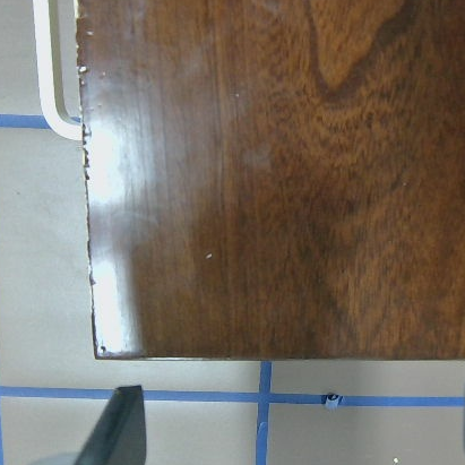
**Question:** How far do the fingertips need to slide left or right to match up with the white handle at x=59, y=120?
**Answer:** 11.4 cm left

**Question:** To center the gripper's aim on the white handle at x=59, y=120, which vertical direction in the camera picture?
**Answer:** up

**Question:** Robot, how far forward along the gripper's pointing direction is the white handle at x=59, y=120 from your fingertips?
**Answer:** 11.5 cm

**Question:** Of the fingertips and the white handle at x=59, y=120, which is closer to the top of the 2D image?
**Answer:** the white handle at x=59, y=120

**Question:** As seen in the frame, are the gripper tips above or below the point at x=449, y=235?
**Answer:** below

